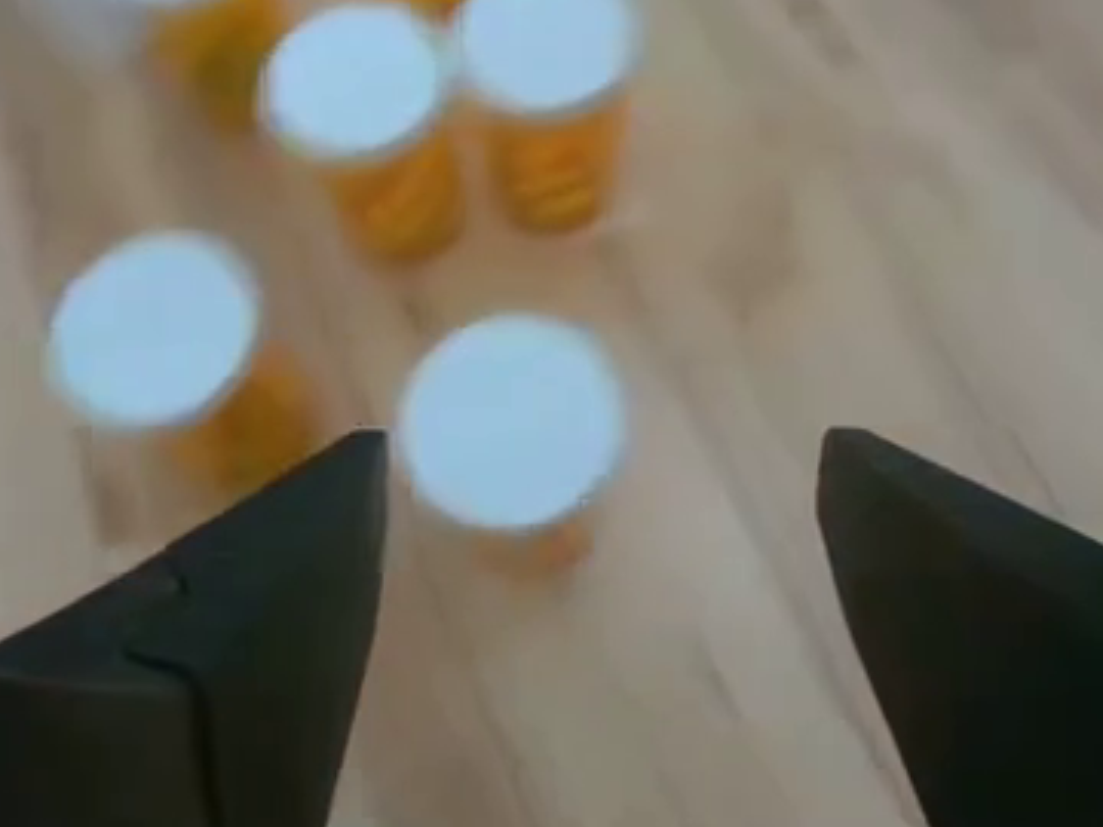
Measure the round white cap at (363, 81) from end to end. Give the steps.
True size: about 4.4 cm
Edges: (265, 81), (445, 81)
Size in pixels = 445 - 265 = 180 px
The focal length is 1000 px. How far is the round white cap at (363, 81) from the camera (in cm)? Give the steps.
Distance from the camera = focal length * true size / size in pixels = 1000 * 4.4 / 180 = 24.4 cm
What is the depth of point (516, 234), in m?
0.29
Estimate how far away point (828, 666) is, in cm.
23.7
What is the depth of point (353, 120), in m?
0.23
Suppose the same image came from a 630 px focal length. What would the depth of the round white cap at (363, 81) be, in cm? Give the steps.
Distance from the camera = focal length * true size / size in pixels = 630 * 4.4 / 180 = 15.4 cm
